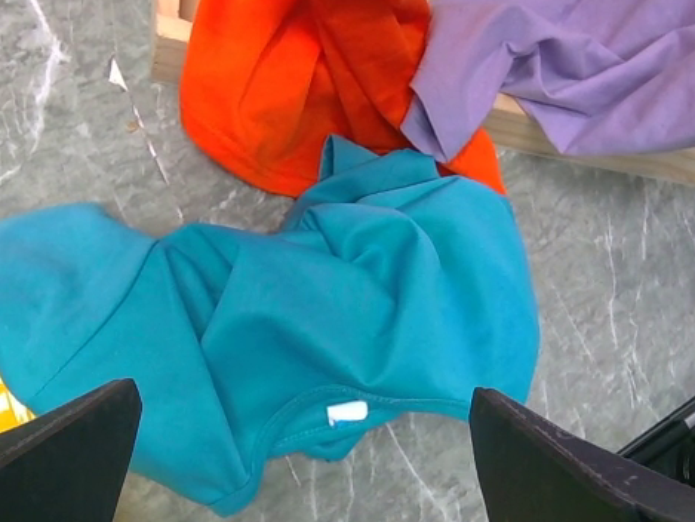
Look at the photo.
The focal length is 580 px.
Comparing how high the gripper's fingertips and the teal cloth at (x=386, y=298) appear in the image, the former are lower.
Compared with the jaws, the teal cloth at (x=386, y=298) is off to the right.
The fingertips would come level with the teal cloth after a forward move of 6 inches.
